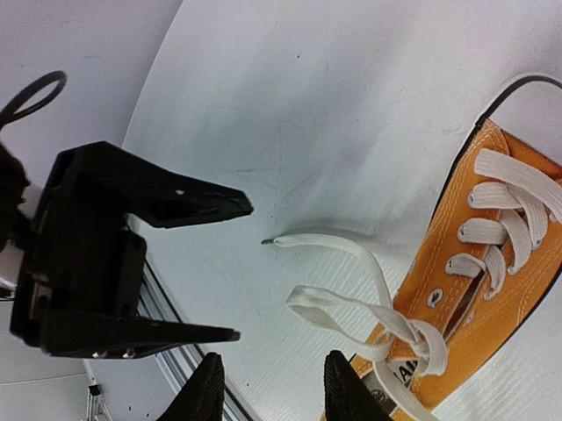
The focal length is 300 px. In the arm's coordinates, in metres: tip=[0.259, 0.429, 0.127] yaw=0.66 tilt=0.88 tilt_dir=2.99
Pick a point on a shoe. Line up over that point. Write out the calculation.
Shoe: at (485, 267)
Going straight down, the gripper lands at: (396, 303)
Offset right in the picture ≈ 0.061 m
Offset up in the picture ≈ 0.028 m
Picture right, in the arm's axes = (cos(yaw), sin(yaw)) = (cos(0.66), sin(0.66)) = (0.790, 0.613)
Picture up, in the arm's axes = (-sin(yaw), cos(yaw)) = (-0.613, 0.790)
Move = offset right · picture right + offset up · picture up = 0.061 · (0.790, 0.613) + 0.028 · (-0.613, 0.790) = (0.031, 0.060) m
New position = tip + move = (0.259, 0.429) + (0.031, 0.060) = (0.290, 0.489) m
Length of the move = √(0.031² + 0.060²) = 0.068 m
Lined up before the move (within 0.02 m)? 0.068 ≥ 0.02, so no
